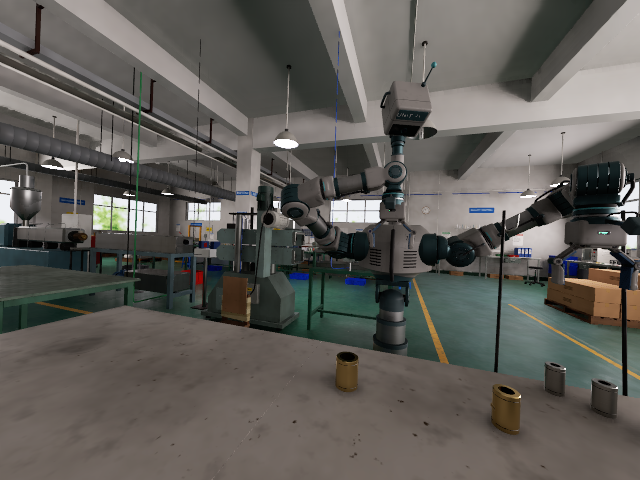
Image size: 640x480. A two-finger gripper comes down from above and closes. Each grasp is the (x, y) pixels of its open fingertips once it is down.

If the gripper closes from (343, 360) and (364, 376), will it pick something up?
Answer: Yes

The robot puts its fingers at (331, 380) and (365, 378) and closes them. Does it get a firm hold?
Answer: No

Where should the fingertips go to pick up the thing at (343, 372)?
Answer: [[331, 368], [362, 371]]

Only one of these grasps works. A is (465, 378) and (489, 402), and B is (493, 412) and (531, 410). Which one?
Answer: B

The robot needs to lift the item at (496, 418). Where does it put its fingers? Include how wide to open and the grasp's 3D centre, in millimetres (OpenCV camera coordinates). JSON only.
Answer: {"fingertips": [[485, 398], [527, 414]], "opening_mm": 65, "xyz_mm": [359, 323, 462]}

